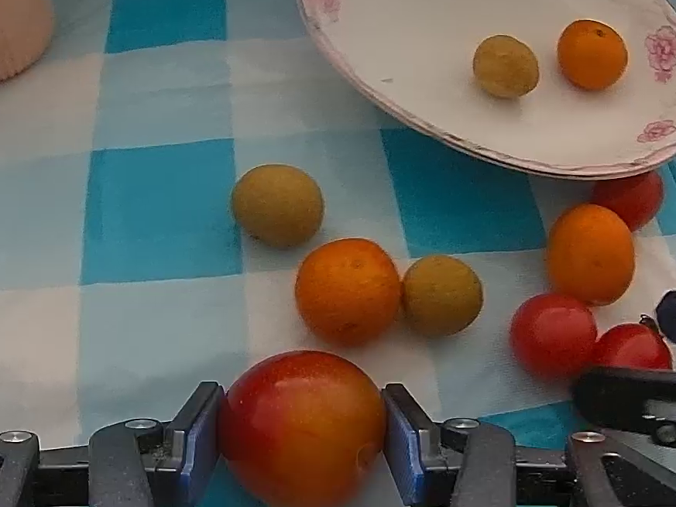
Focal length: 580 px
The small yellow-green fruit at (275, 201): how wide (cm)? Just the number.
3.0
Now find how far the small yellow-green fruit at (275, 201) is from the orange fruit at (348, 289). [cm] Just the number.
3.8
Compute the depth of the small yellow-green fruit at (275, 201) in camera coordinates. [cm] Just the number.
18.2
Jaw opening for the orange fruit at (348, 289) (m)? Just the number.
0.031
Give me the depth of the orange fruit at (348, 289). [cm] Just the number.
16.5
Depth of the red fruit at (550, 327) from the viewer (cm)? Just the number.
16.7
